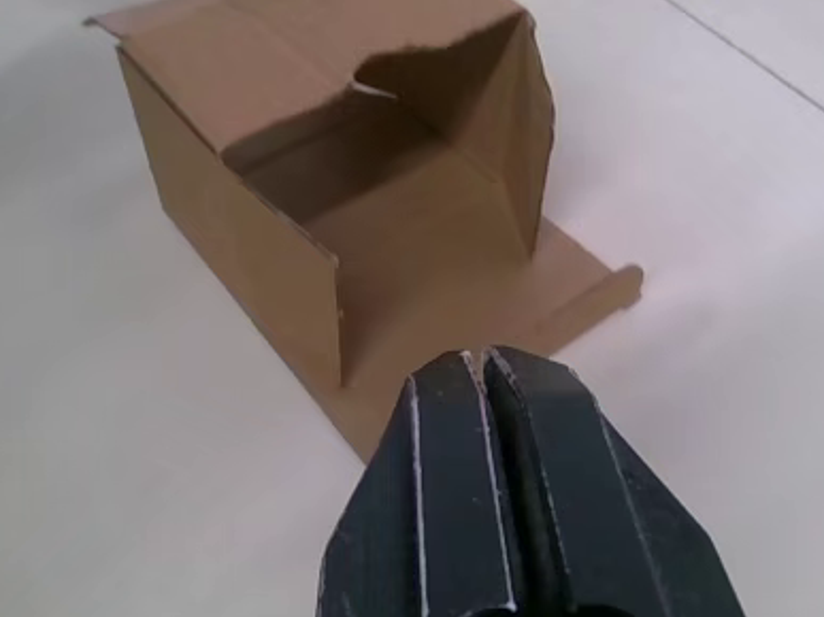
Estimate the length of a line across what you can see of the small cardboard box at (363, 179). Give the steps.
Real size ≈ 12.3 cm
Edge pixels: (199, 251), (551, 98)
Size in pixels = sqrt((551 - 199)^2 + (251 - 98)^2) = 384 px
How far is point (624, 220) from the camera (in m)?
0.29
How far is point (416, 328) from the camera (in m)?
0.26
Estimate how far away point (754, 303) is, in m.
0.27
